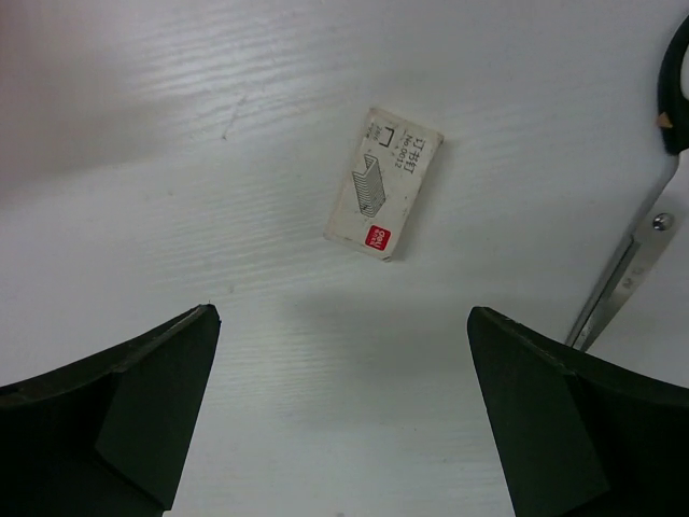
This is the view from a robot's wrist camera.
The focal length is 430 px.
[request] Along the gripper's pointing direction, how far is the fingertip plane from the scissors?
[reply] Estimated 3.7 cm.
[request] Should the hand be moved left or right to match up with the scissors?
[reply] Looks like right.
